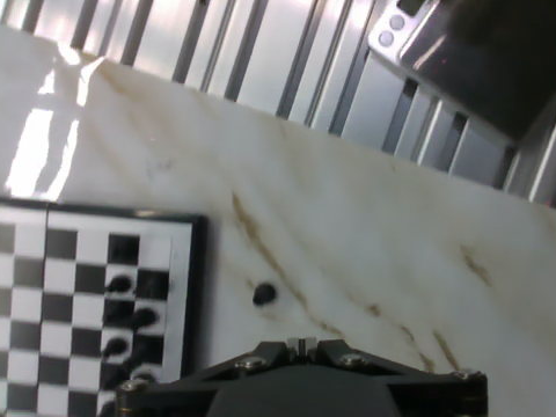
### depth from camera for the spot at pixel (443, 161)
362 mm

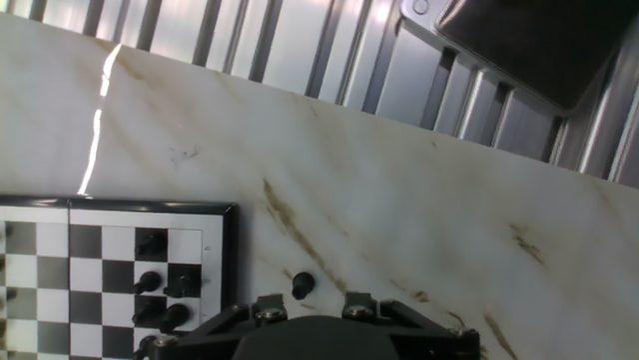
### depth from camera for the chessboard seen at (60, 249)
305 mm

